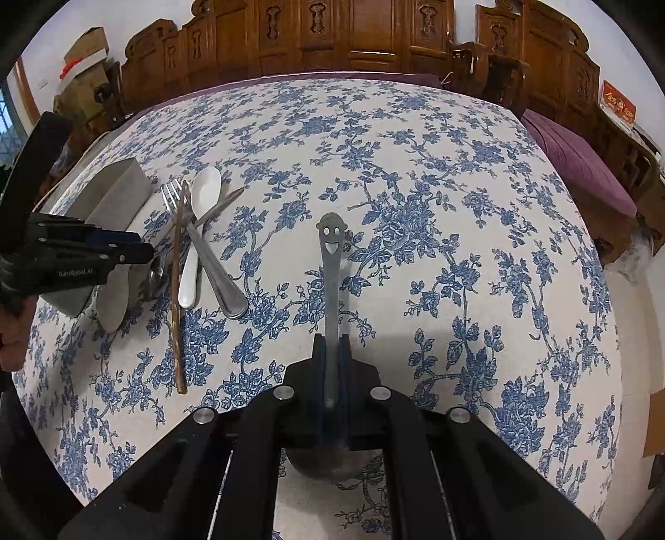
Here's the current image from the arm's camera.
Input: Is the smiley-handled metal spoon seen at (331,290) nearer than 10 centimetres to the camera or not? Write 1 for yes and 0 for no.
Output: 0
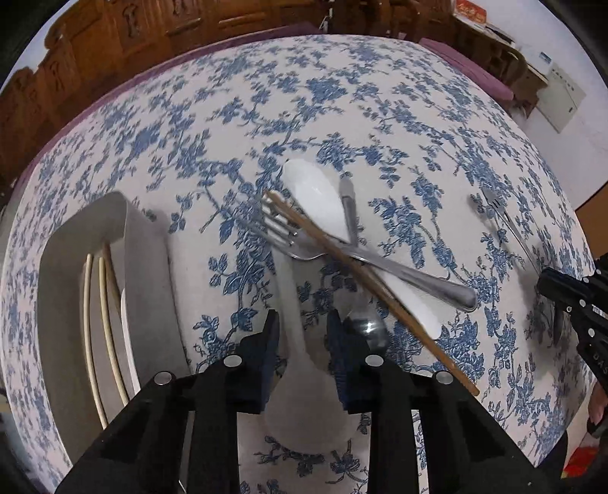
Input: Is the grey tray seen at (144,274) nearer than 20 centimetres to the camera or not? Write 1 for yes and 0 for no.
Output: 1
